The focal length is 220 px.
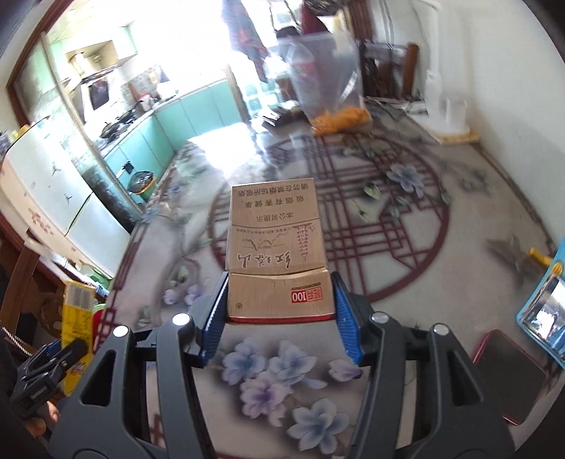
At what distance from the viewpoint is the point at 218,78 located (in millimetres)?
2139

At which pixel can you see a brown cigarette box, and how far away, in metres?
(275, 254), 0.114 metres

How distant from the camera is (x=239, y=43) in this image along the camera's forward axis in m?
0.754

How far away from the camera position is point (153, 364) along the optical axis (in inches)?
8.74

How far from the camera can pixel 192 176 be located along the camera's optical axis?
532mm

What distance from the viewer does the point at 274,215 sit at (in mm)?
127

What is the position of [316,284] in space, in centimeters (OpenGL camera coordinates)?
(1.7, -3.1, -10.3)

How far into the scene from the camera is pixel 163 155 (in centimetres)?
245.4

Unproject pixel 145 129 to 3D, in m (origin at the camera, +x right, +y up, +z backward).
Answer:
(-1.650, 1.119, -2.092)

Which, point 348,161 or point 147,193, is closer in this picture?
point 348,161

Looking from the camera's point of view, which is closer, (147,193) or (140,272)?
(140,272)

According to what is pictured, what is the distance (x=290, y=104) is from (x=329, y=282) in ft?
2.171

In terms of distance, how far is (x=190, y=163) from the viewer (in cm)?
59.2

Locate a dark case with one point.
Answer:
(509,381)

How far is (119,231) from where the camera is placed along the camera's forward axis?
158.3 cm

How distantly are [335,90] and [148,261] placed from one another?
565 mm

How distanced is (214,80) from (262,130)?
220.5 cm

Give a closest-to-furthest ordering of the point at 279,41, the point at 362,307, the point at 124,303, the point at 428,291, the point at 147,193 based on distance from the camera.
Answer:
the point at 362,307 < the point at 428,291 < the point at 124,303 < the point at 279,41 < the point at 147,193

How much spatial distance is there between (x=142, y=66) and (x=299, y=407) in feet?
12.460

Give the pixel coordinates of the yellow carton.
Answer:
[77, 310]
